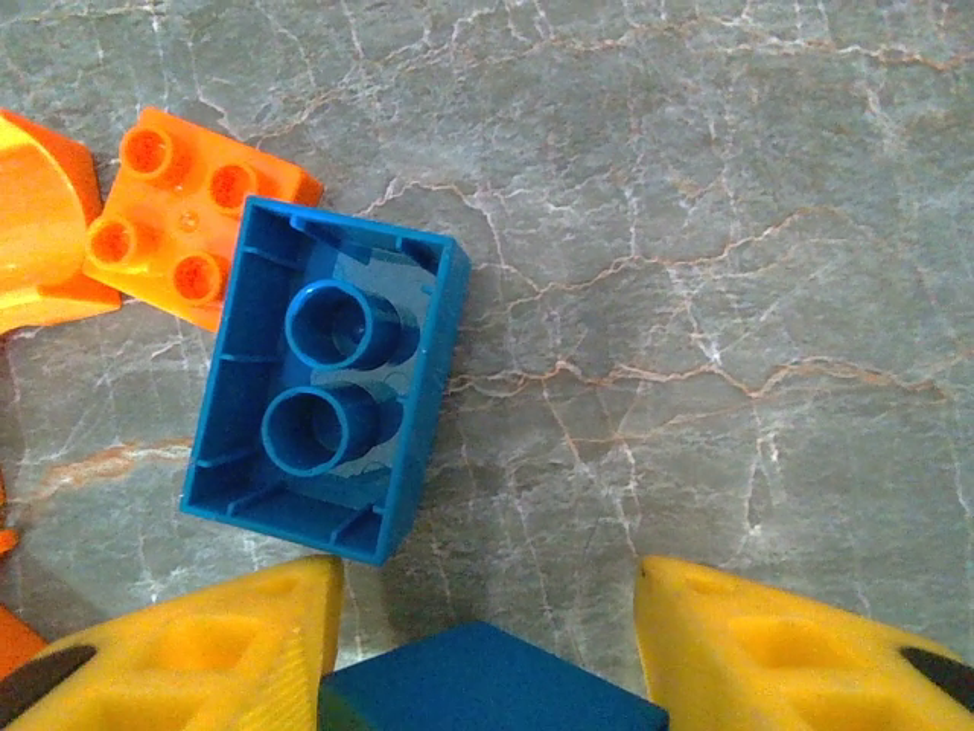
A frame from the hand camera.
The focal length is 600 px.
Question: After spinning the image a full circle, would the orange brick at column 163, row 236 lie right or left of centre?
Answer: Left

Question: Would it be wrong to say the gripper is to the right of the orange brick at column 163, row 236 in the wrist camera image?
Answer: No

